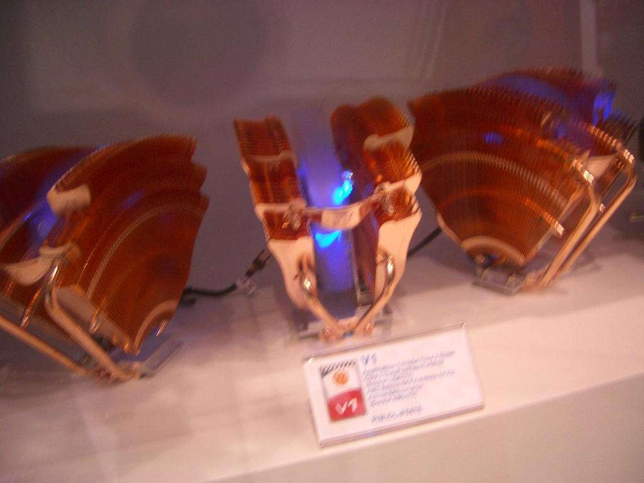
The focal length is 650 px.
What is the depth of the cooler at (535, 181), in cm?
43.9
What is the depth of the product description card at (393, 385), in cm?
35.1
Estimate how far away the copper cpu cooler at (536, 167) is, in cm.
43.9
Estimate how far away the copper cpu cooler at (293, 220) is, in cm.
40.8
